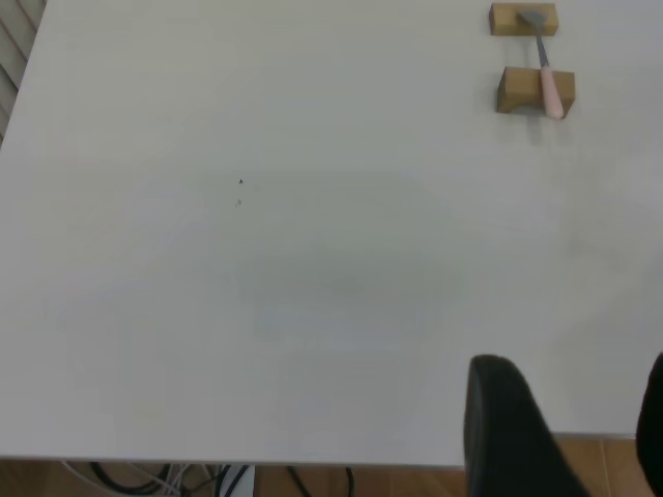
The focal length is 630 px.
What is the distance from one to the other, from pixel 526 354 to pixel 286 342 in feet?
0.587

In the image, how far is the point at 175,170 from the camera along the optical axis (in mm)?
546

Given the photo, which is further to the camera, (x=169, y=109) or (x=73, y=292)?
(x=169, y=109)

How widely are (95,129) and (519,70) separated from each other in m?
0.373

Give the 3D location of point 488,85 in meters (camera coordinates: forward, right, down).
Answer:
(0.579, 0.136, -0.155)

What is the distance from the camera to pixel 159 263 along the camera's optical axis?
20.04 inches

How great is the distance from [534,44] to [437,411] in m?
0.359

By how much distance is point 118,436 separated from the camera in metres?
0.453

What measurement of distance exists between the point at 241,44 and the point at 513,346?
14.63 inches

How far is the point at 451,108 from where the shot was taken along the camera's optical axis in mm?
569

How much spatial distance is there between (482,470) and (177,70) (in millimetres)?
572

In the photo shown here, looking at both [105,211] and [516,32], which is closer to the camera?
[105,211]

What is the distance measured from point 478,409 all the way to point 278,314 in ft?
1.286

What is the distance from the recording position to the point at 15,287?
1.649 feet

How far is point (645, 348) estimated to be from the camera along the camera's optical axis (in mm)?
473

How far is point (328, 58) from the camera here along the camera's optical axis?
1.954 ft

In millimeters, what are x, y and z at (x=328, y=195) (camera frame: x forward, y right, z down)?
(534, -8, -52)

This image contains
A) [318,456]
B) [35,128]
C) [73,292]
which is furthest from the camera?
[35,128]

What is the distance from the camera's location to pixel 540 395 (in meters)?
0.460

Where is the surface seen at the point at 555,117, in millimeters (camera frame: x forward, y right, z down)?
(524, 178, -114)

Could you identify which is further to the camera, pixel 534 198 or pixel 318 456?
pixel 534 198

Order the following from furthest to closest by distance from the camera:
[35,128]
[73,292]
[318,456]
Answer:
[35,128] → [73,292] → [318,456]

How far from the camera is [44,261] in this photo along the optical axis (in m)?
0.512
